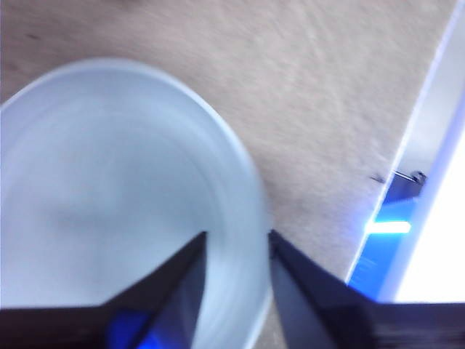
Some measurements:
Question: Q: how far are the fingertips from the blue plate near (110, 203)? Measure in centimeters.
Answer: 11.8 cm

